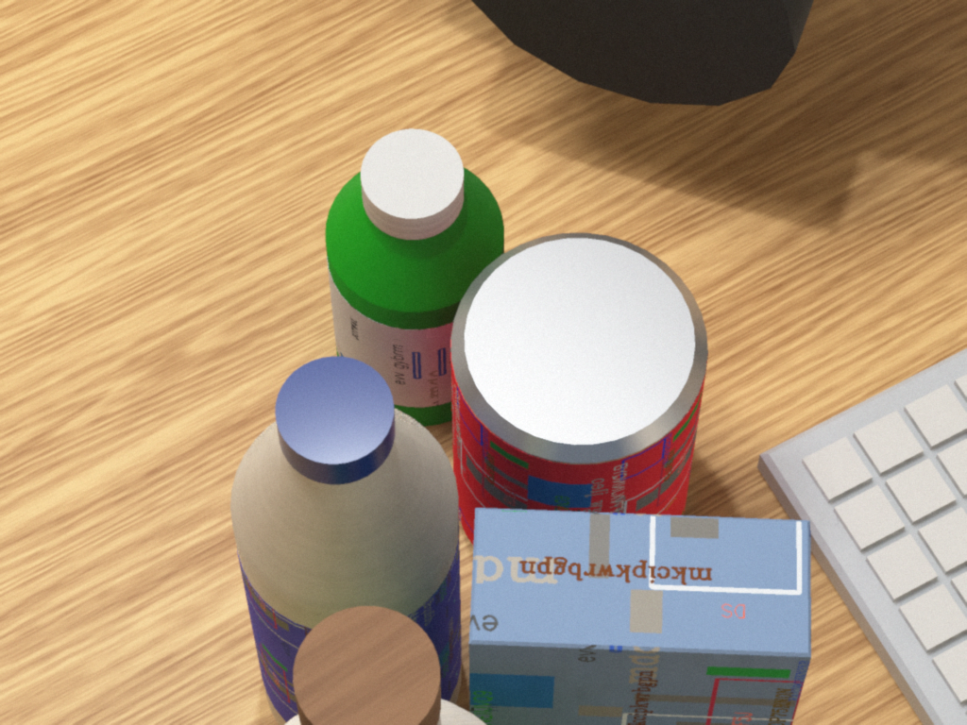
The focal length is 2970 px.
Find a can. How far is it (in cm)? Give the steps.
Position in the image: (576, 380)
Opposite edges: (452, 391), (704, 383)
Span in pixels = √((704 − 452)² + (391 − 383)²) = 252 px
Physical span ≈ 7.2 cm
Distance from the camera = focal length × physical span / span in pixels = 2970 × 7.2 / 252 = 84.9 cm
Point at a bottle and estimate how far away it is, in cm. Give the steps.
Position in the image: (408, 263)
Opposite edges: (326, 247), (466, 291)
Span in pixels = √((466 − 326)² + (291 − 247)²) = 147 px
Physical span ≈ 4.5 cm
Distance from the camera = focal length × physical span / span in pixels = 2970 × 4.5 / 147 = 90.9 cm
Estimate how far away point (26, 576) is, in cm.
93.7
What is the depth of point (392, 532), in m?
0.778
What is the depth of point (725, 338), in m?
0.974
